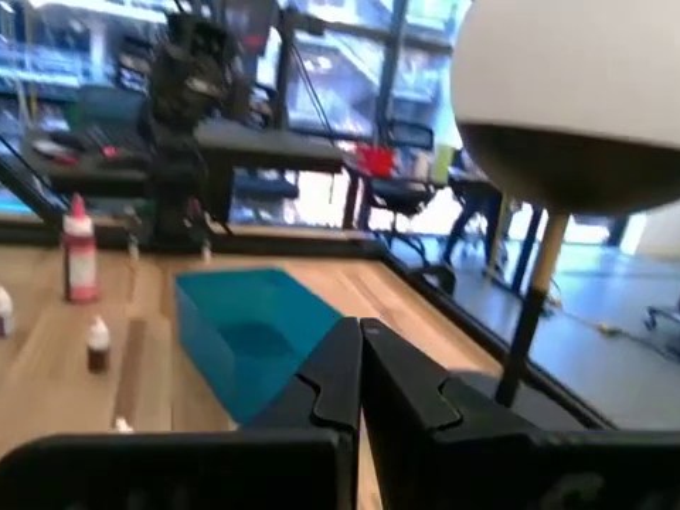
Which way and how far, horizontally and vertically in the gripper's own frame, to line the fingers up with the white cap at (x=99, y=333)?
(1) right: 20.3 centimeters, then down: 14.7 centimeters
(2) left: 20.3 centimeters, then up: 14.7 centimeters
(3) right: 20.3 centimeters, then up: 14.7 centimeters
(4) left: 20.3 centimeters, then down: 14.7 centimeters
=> (4)
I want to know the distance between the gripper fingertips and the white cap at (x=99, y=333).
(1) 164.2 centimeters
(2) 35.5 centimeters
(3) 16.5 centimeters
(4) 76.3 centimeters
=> (2)
